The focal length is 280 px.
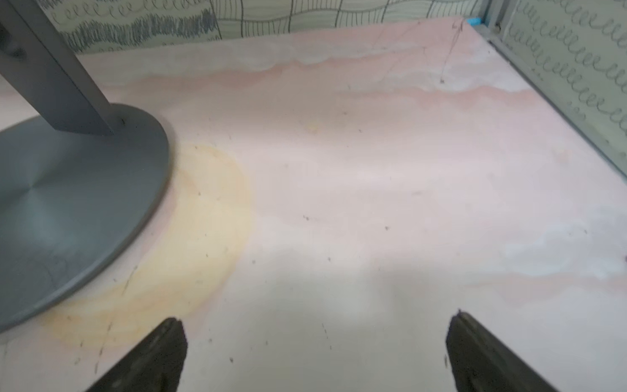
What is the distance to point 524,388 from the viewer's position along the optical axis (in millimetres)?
70

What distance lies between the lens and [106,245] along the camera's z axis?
19.1 centimetres

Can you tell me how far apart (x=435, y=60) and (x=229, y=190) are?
0.262 meters

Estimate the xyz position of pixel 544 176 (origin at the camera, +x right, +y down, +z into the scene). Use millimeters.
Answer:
(174, -14, 214)

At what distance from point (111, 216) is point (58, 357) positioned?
8.1 centimetres

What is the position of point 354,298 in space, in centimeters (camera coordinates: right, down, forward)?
(2.4, 5.5, 17.4)

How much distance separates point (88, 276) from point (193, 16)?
33.4cm

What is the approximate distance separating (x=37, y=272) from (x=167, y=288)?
0.273ft

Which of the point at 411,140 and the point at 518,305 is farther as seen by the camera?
the point at 411,140

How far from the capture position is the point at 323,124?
0.260 metres

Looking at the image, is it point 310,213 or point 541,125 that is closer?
point 310,213

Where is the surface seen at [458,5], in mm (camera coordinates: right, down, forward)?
(212, -259, 390)

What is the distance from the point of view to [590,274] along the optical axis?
0.174 m

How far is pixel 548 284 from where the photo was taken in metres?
0.172

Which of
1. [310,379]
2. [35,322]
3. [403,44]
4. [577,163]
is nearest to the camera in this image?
[310,379]

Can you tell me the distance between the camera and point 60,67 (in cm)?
19.6

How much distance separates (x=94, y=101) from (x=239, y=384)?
228mm

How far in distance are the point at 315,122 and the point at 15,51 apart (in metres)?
0.226

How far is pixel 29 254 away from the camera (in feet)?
0.628

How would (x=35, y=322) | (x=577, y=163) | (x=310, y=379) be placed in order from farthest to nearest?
1. (x=577, y=163)
2. (x=35, y=322)
3. (x=310, y=379)

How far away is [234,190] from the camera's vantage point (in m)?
0.223

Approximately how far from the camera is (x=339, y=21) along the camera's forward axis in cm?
39.1

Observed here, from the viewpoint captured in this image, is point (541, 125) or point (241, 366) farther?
point (541, 125)
